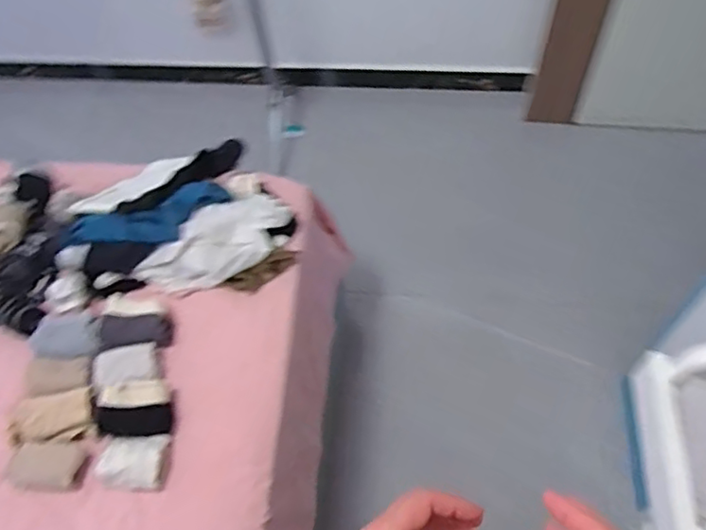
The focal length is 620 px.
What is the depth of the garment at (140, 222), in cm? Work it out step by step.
Edge pixels: (62, 246), (231, 196)
Physical span ≈ 31.2 cm
Apparent span = √((231 − 62)² + (246 − 196)²) = 176 px
Depth = focal length × physical span / apparent span = 620 × 31.2 / 176 = 109.9 cm
